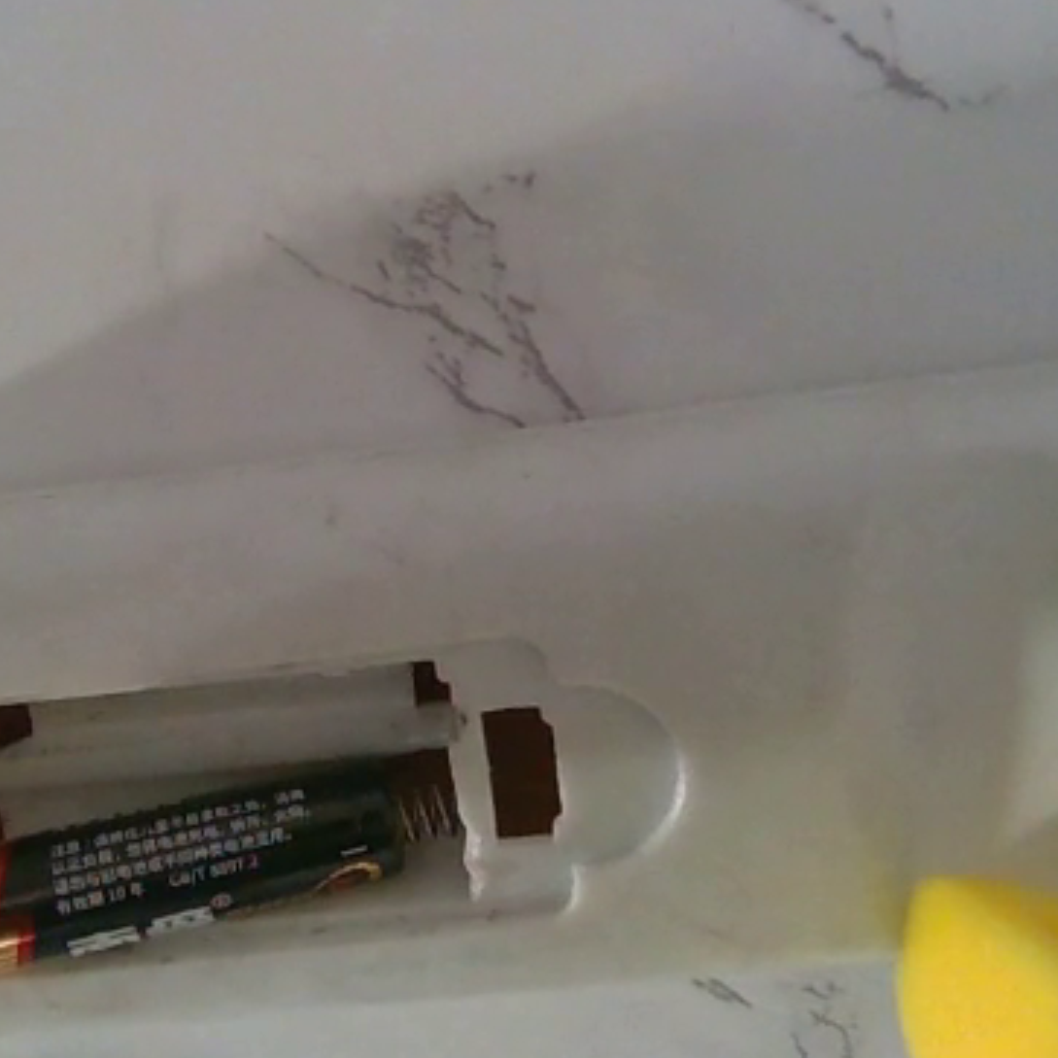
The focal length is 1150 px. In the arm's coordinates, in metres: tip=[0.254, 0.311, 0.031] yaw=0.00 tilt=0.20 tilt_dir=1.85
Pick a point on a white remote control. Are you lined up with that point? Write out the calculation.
White remote control: pixel (718, 625)
Where the gripper would land: (375, 921)
Error right in the image ≈ 0.026 m
Error up in the image ≈ 0.026 m
Image right, in the arm's axes = (cos(yaw), sin(yaw)) = (cos(0.00), sin(0.00)) = (1.000, 0.000)
Image up, in the arm's axes = (-sin(yaw), cos(yaw)) = (0.000, 1.000)
Move = error right × image right + error up × image up = 0.026 × (1.000, 0.000) + 0.026 × (0.000, 1.000) = (0.026, 0.026) m
New position = tip + move = (0.254, 0.311) + (0.026, 0.026) = (0.280, 0.337) m
Length of the move = √(0.026² + 0.026²) = 0.037 m
Lined up (within 0.02 m)? 0.037 ≥ 0.02, so no
